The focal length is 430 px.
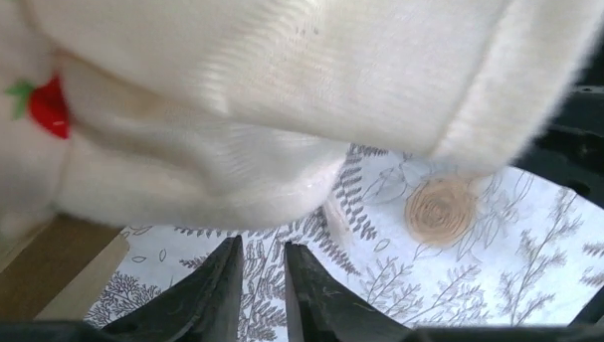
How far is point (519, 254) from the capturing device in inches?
9.73

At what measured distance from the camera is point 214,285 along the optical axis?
9.7 cm

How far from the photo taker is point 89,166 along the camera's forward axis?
77mm

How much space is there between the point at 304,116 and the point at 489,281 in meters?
0.223

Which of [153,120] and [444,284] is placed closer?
[153,120]

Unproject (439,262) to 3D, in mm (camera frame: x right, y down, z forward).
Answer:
(76, 51, 240)

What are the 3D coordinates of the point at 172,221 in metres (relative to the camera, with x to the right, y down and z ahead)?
(-0.027, 0.011, 0.088)

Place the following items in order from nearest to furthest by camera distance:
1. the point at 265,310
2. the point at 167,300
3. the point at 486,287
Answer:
1. the point at 167,300
2. the point at 265,310
3. the point at 486,287

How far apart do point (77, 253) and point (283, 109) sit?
5.6cm

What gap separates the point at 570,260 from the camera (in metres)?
0.253

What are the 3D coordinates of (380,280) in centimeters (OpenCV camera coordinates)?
(4.3, 6.1, 23.5)

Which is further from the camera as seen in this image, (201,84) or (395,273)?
(395,273)

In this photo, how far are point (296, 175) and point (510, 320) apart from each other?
21.9 cm

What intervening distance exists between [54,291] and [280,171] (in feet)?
0.185

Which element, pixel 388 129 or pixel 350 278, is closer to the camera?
pixel 388 129

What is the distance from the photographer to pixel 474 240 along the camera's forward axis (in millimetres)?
241

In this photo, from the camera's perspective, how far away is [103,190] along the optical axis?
79 mm

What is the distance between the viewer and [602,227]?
0.253m

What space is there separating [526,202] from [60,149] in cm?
23.7

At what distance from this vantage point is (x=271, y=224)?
0.099 metres

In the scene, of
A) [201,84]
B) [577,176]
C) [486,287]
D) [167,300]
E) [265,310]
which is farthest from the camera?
[486,287]

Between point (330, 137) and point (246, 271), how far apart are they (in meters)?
0.169

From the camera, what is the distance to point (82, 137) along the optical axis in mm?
77
